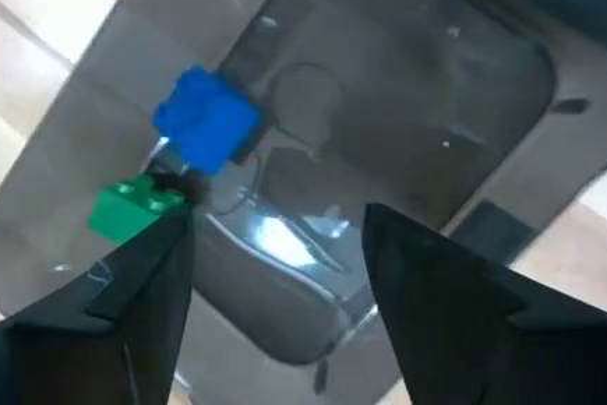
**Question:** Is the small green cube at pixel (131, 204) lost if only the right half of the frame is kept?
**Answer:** yes

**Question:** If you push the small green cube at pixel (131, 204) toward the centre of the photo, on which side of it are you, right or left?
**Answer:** left

